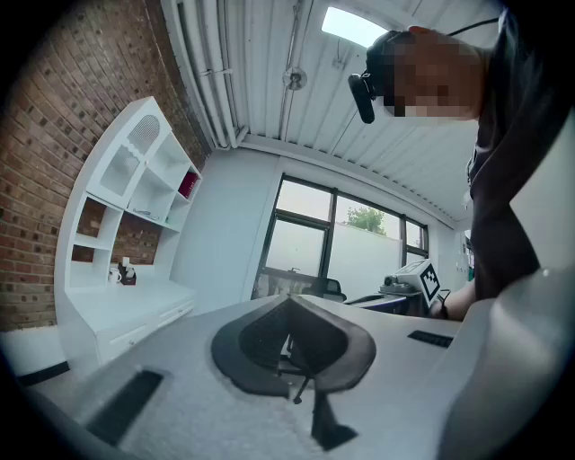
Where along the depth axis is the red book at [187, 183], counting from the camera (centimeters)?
Depth: 117.4 cm.
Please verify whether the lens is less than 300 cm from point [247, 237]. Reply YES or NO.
YES.
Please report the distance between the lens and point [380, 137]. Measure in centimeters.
140.8 cm.
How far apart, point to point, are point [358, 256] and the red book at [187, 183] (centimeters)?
The distance is about 260.6 cm.
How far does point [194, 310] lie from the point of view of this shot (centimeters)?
It's roughly 130.9 cm from the lens.
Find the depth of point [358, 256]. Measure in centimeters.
214.2 cm, roughly.
